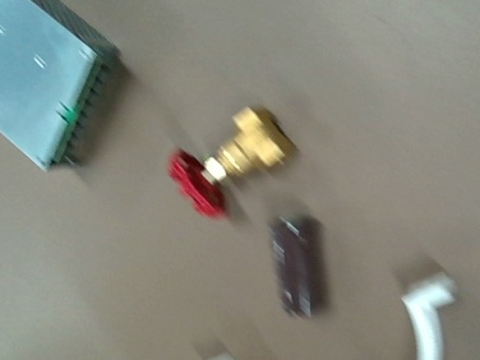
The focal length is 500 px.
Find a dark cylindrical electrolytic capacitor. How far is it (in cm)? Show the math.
Position in the image: (296, 235)
Endpoints: (294, 217), (302, 315)
Apparent span = sqrt((302 - 294)**2 + (315 - 217)**2) = 98 px
Physical span ~ 6.4 cm
Distance = focal length * physical span / apparent span = 500 * 6.4 / 98 = 32.7 cm
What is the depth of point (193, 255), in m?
0.375
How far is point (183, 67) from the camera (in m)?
0.346
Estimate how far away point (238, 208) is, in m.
0.355
